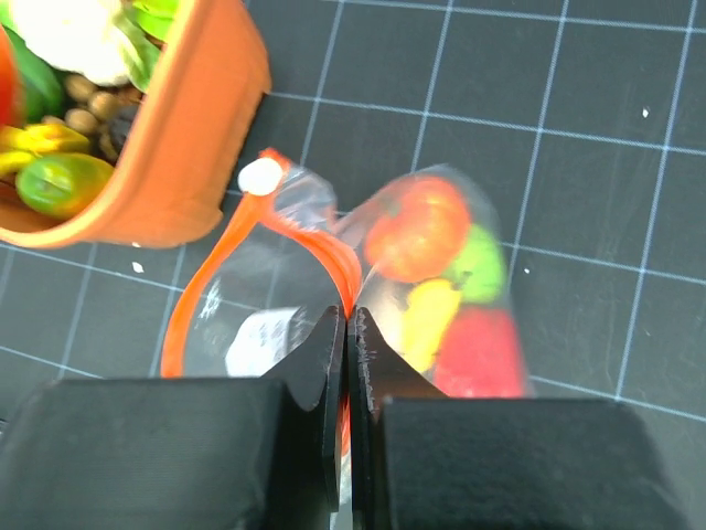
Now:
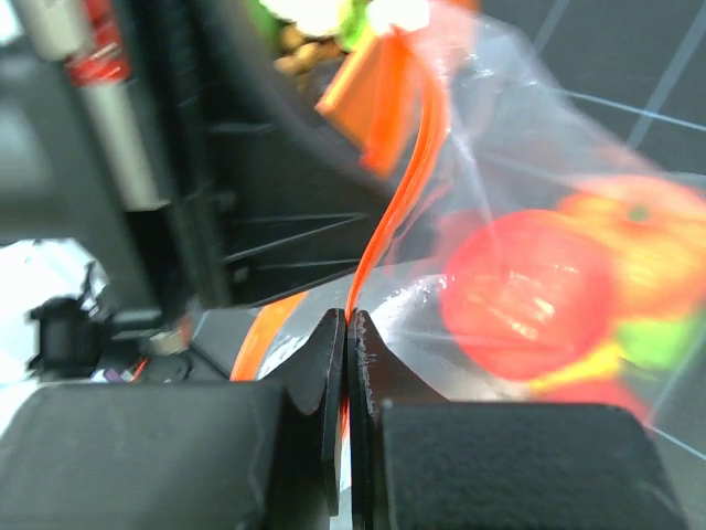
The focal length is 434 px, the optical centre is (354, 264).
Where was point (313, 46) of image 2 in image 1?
[108, 95]
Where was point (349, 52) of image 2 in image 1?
[144, 95]
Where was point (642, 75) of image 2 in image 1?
[412, 84]
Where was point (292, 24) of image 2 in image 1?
[78, 74]
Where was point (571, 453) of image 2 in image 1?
on the gripper
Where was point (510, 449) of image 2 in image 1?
on the gripper
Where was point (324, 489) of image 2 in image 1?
on the gripper
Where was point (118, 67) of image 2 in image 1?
out of view
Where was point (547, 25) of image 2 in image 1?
[328, 51]
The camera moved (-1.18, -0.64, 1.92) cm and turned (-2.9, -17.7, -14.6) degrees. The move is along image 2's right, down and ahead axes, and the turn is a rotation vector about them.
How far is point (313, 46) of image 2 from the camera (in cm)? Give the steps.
Match in image 1: (108, 95)
Lens distortion: small
Corrected for the turn = (108, 95) rotated by (2.9, 17.7, 14.6) degrees = (305, 51)
Shift in x = 305 - 313 = -8 px, too small to triangulate
Depth ≈ 42.3 cm
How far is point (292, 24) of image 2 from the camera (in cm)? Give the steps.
Match in image 1: (78, 74)
Lens distortion: small
Corrected for the turn = (78, 74) rotated by (2.9, 17.7, 14.6) degrees = (286, 29)
Shift in x = 286 - 292 = -6 px, too small to triangulate
Depth ≈ 42.6 cm
